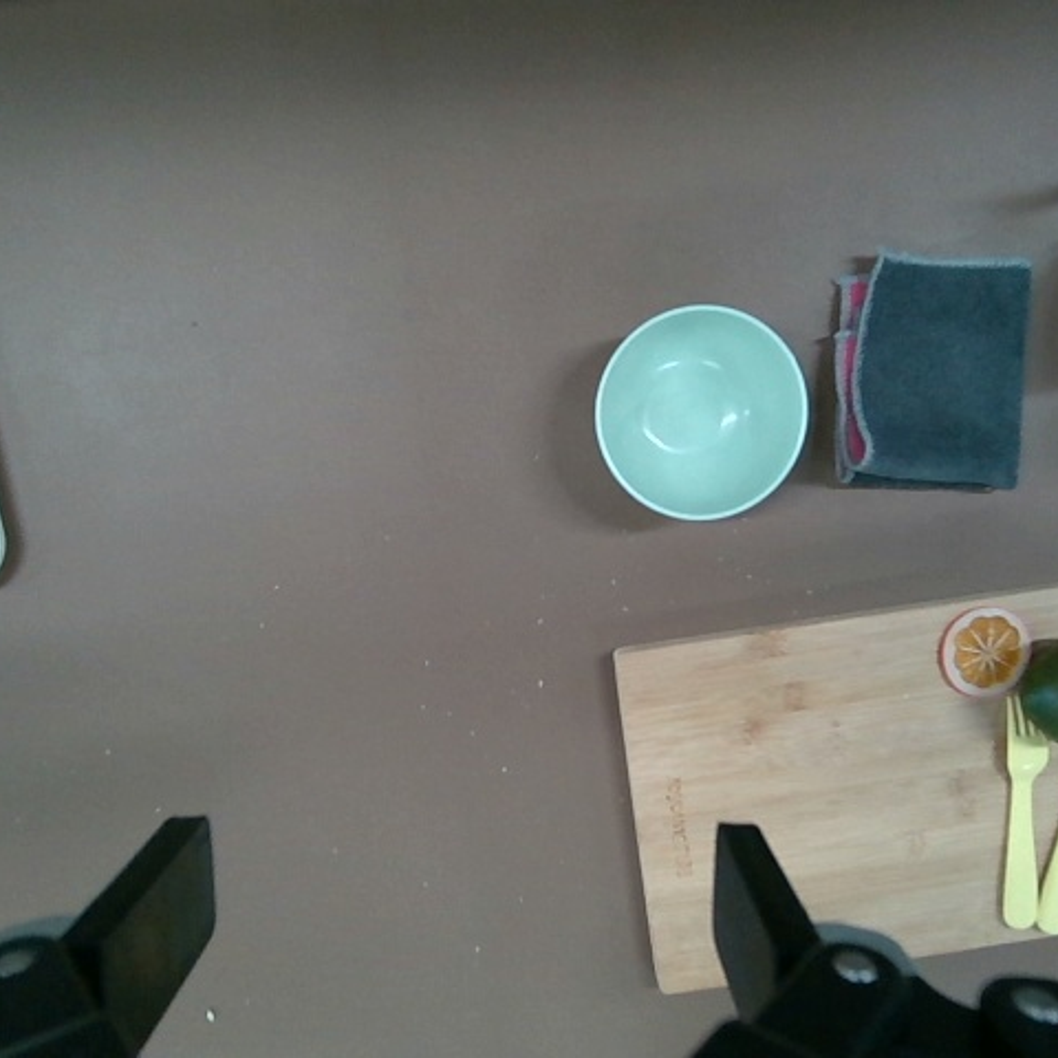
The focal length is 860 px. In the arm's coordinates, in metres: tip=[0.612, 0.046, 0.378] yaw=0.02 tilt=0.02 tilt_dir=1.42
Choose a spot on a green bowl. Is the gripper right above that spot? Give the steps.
Green bowl: pixel (699, 411)
Going straight down, the gripper lands at: (503, 570)
Gap right in the picture ~ 0.122 m
Gap up in the picture ~ 0.097 m
Picture right, in the arm's axes = (cos(yaw), sin(yaw)) = (cos(0.02), sin(0.02)) = (1.000, 0.020)
Picture up, in the arm's axes = (-sin(yaw), cos(yaw)) = (-0.020, 1.000)
Move = gap right * picture right + gap up * picture up = 0.122 * (1.000, 0.020) + 0.097 * (-0.020, 1.000) = (0.120, 0.099) m
Goal = tip + move = (0.612, 0.046) + (0.120, 0.099) = (0.732, 0.145) m
Distance to move = sqrt(0.120**2 + 0.099**2) = 0.156 m
Lined up (within 0.02 m)? 0.156 >= 0.02, so no
